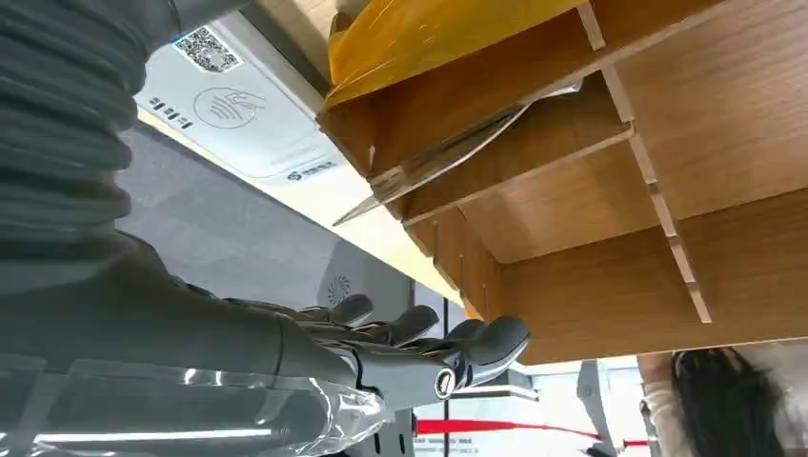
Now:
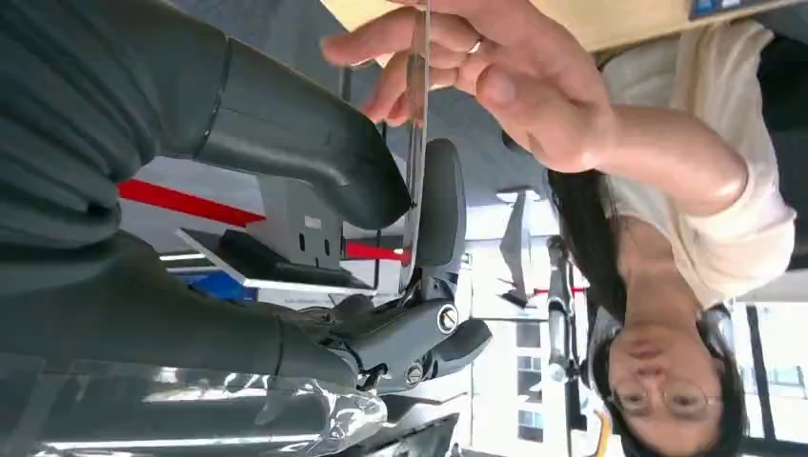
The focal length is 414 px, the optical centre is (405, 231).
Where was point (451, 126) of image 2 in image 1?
hidden
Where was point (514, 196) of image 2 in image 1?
hidden
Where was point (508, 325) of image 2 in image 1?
out of view
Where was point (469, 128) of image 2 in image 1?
hidden
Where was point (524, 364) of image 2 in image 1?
out of view
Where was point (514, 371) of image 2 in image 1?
out of view
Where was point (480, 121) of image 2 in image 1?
hidden
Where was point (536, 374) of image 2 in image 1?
out of view
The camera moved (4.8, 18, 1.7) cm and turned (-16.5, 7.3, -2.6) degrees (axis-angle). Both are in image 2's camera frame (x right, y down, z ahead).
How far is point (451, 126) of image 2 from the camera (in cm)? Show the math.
Same point in image 1: hidden, so can't triangulate
Depth by eye ≈ 241.5 cm
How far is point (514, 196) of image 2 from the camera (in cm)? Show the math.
Same point in image 1: hidden, so can't triangulate
Depth by eye ≈ 369.5 cm
